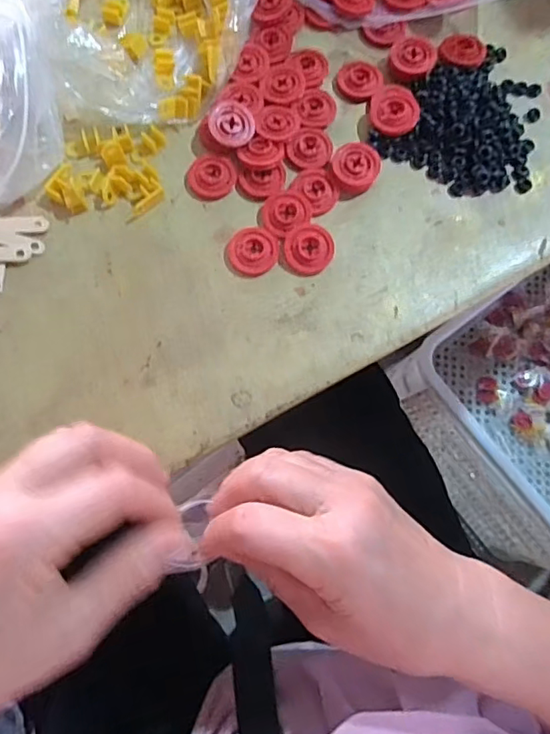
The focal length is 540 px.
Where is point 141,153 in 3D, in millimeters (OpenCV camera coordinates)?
(-94, -150, 359)

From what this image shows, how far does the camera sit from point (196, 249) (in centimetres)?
34.9

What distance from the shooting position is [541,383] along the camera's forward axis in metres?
1.105

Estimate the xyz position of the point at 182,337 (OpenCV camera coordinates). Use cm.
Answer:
(-5.9, -1.9, 33.3)

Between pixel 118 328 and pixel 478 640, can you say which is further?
pixel 118 328

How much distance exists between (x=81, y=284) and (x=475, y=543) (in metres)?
0.970

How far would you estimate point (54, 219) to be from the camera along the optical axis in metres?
0.344

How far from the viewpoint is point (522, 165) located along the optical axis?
1.236 feet

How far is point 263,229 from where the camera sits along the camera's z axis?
1.136 feet

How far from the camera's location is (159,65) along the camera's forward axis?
0.354m

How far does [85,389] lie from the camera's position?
0.323m

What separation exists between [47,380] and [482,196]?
12.39 inches

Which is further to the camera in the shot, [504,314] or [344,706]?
[504,314]

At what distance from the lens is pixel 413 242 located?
1.193 feet

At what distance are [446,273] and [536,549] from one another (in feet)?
2.224

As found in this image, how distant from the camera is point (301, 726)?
0.364 meters

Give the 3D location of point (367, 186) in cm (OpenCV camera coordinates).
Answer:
(6.3, -12.4, 36.3)

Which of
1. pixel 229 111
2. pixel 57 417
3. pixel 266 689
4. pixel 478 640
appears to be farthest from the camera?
pixel 266 689

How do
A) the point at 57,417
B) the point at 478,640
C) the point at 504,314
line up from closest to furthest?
the point at 478,640 < the point at 57,417 < the point at 504,314

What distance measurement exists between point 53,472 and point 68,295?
14.7 cm

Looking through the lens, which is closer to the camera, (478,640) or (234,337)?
(478,640)

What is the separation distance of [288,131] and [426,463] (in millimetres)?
296
